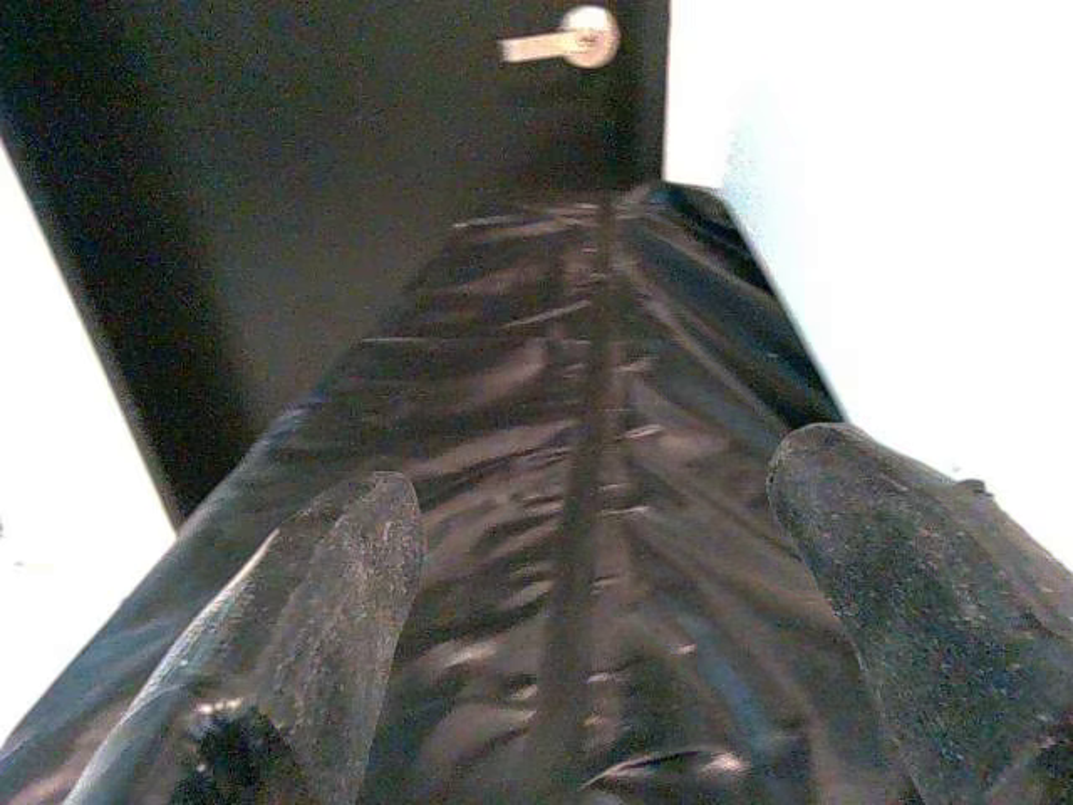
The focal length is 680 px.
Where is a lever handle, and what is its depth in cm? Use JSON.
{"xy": [562, 39], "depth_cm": 79.5}
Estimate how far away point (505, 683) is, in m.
0.209
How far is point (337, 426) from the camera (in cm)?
32.9
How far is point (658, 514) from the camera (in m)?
0.270
